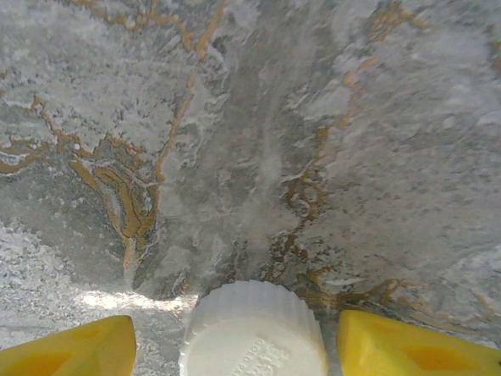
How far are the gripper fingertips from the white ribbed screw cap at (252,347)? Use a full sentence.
The white ribbed screw cap at (252,347) sits 0.9 cm from the gripper's fingertips.
